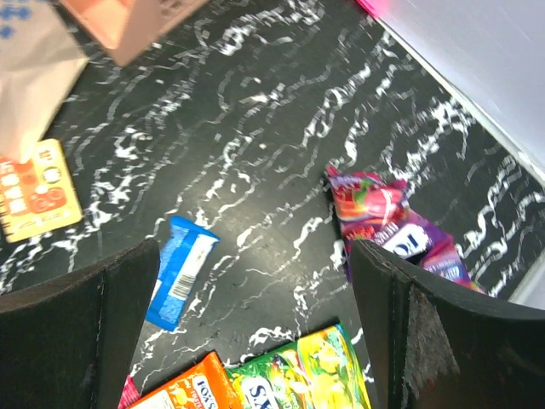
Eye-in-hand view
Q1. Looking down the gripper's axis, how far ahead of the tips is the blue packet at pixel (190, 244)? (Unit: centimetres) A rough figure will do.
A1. 14

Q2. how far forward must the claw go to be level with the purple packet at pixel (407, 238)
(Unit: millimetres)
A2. 147

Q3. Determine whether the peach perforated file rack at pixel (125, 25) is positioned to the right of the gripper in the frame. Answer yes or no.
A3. no

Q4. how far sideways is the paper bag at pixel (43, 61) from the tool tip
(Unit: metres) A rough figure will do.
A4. left: 0.24

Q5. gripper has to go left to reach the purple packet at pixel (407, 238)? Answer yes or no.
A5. no

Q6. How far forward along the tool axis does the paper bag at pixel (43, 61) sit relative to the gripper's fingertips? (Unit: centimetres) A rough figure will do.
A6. 27

